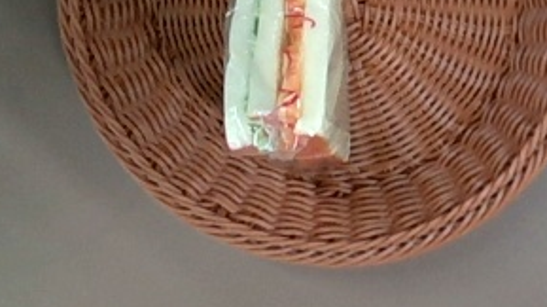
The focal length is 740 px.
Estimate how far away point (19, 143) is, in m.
0.486
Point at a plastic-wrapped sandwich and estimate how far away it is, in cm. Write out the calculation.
Location: (284, 74)
Edges: (230, 32), (342, 27)
Span in the image = sqrt((342 - 230)^2 + (32 - 27)^2) = 112 px
True span: about 5.5 cm
Depth = focal length * true span / span in the image = 740 * 5.5 / 112 = 36.3 cm
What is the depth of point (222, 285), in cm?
49.3
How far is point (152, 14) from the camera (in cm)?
44.3
